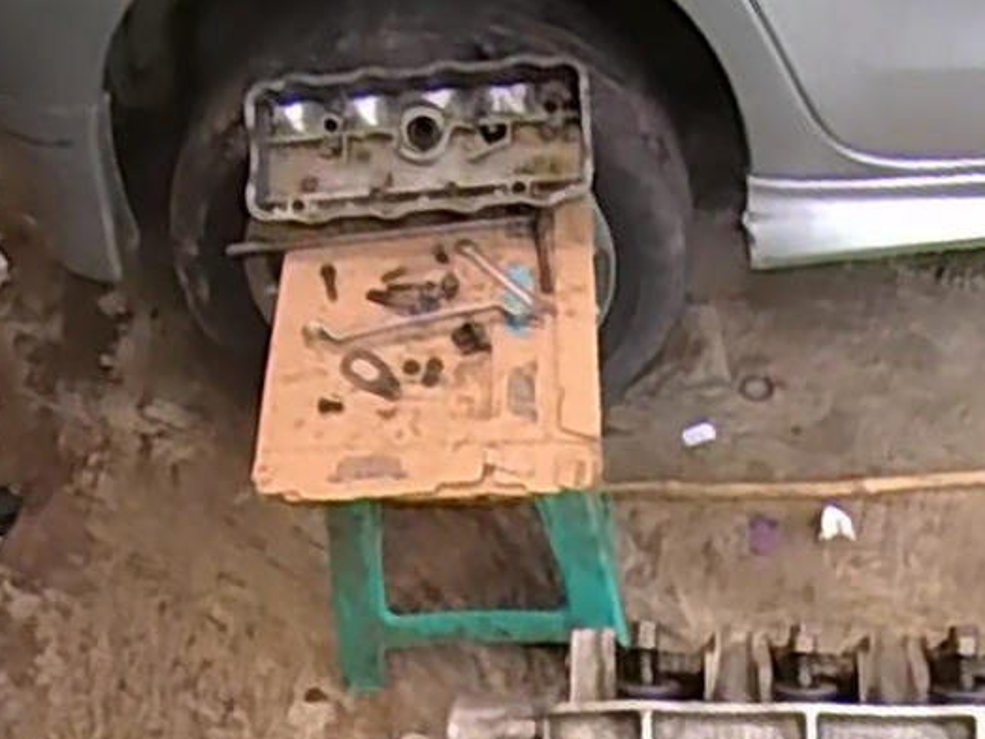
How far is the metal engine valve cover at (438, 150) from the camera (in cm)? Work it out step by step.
Edges: (249, 155), (590, 126)
Real size ~ 33.0 cm
Apparent size = sqrt((590 - 249)**2 + (155 - 126)**2) = 342 px
Focal length ~ 1430 px
Distance from the camera = focal length * real size / apparent size = 1430 * 33.0 / 342 = 138.0 cm
